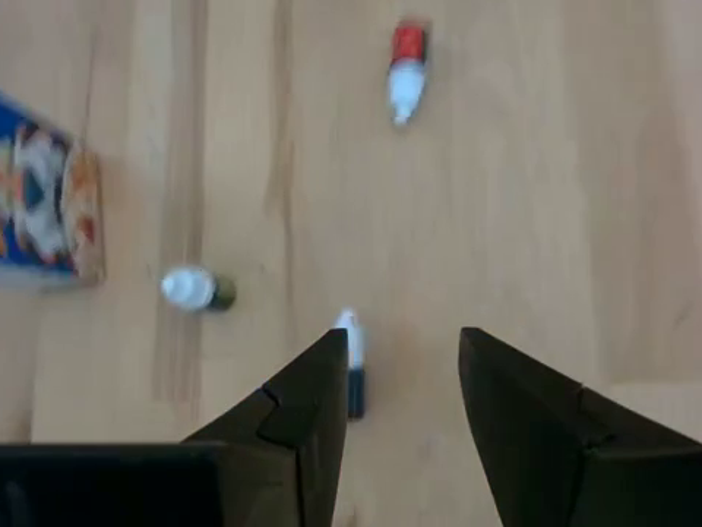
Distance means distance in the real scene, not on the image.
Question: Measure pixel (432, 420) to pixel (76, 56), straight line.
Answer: 28 cm

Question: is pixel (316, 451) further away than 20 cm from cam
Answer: no

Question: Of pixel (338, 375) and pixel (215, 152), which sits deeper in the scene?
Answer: pixel (215, 152)

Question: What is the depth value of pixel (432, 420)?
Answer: 21 cm

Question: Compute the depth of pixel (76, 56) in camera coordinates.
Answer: 28 cm

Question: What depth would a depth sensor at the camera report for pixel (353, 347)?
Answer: 21 cm

